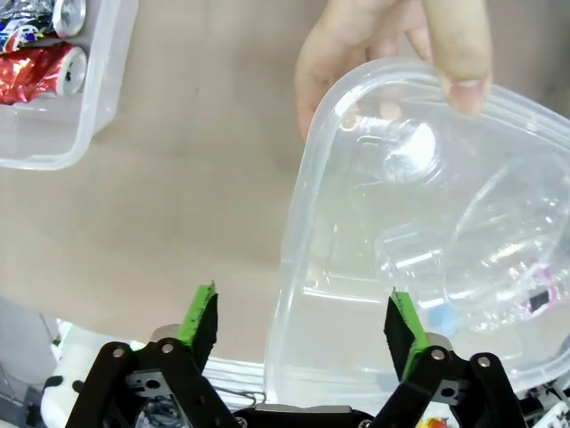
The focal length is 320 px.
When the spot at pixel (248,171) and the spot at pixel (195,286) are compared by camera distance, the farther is the spot at pixel (195,286).
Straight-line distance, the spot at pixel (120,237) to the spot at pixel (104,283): 8 cm.
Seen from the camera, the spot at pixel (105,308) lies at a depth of 37 cm.
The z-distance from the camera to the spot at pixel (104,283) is 36 cm.
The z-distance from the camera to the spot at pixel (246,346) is 41 cm.
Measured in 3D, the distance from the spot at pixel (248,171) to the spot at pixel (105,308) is 27 cm.
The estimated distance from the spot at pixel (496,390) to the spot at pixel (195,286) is 34 cm.
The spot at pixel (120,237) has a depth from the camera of 34 cm.
